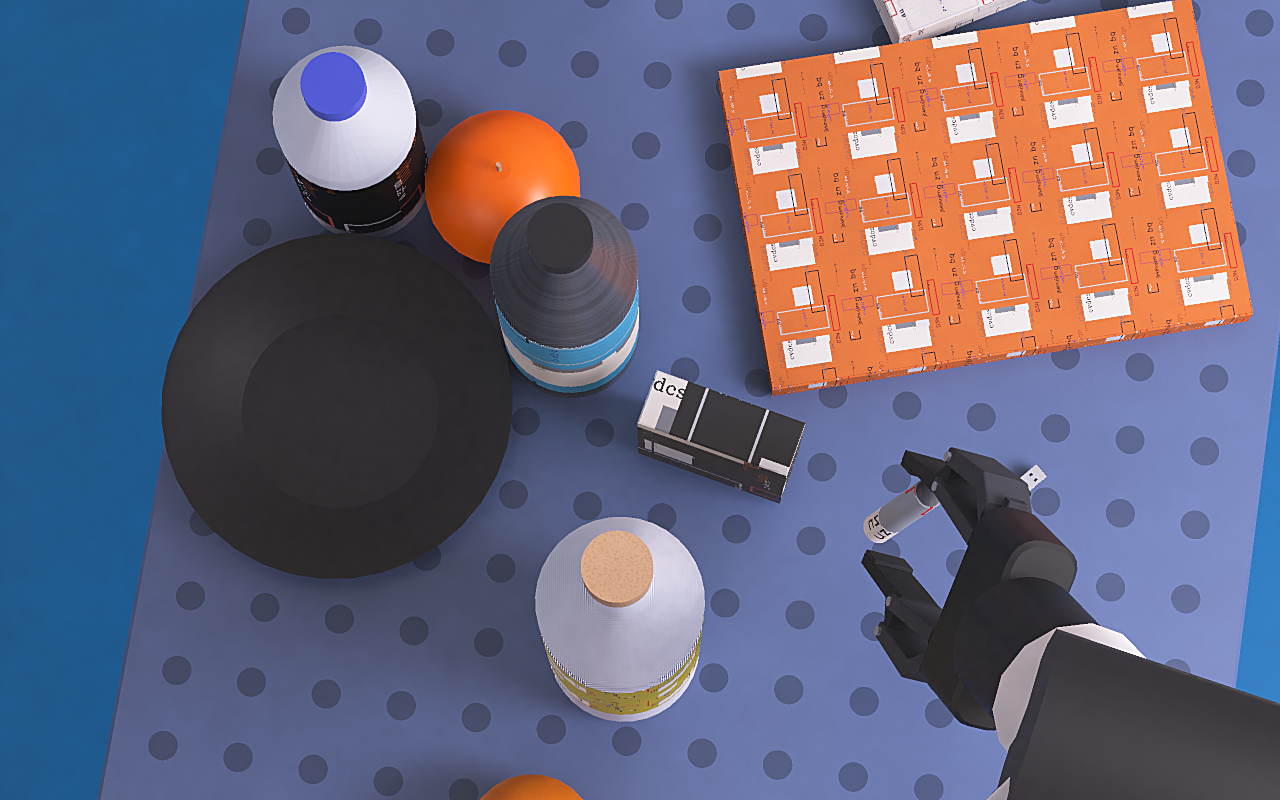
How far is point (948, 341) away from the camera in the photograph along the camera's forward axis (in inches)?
65.15

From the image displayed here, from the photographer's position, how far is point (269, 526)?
1.644 metres

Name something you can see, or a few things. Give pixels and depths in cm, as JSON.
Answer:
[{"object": "battery", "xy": [900, 512], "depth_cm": 151.7}, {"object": "bottle", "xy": [621, 617], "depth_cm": 139.5}]

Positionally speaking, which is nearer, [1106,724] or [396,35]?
[1106,724]

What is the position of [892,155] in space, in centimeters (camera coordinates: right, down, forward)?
(12.9, -12.5, 167.3)

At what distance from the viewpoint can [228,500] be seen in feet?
5.398

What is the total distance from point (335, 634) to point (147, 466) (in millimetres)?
736

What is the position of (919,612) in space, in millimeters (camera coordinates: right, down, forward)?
(125, 95, 1465)

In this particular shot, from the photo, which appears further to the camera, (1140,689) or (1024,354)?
(1024,354)

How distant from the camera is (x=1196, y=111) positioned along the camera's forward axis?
1.676 metres

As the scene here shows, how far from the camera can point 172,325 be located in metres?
2.371

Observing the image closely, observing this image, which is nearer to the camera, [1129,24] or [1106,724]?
[1106,724]

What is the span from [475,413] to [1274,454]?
0.881 meters

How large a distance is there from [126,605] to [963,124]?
894mm

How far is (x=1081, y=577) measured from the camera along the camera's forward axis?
1651 millimetres

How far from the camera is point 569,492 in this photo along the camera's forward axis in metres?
1.660

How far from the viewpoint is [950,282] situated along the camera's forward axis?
166.0 centimetres

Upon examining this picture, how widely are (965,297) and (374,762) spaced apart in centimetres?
37.9
